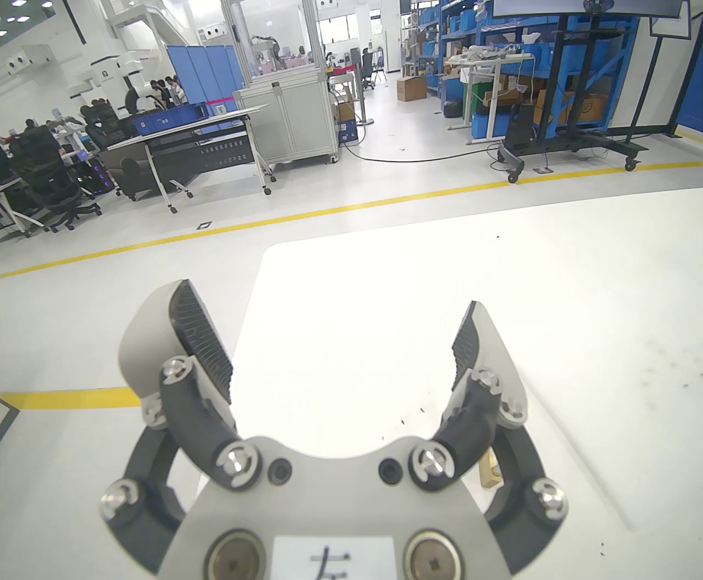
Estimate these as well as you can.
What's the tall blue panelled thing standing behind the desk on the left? It looks like a blue folding privacy screen.
Is the surface at (110, 310) farther from the camera than the spot at (489, 471)? Yes
What's the distance to the surface at (305, 203) from the camera position? It's roughly 7.5 ft from the lens.
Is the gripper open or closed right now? Open, fingers spread apart
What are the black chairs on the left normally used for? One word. Sitting
Judge whether the surface at (266, 153) lies more than 4.1 ft away from the camera. Yes
